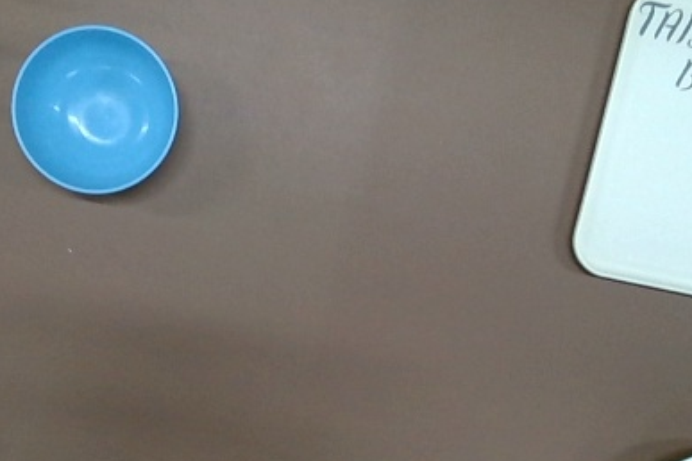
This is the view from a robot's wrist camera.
Prompt: Holding the camera still, in which sideways direction must the bowl at [93, 90] be moved to be centred in the image?
Response: right

Prompt: Would a finger opening of 4 inches be wide enough for the bowl at [93, 90]?
Response: no

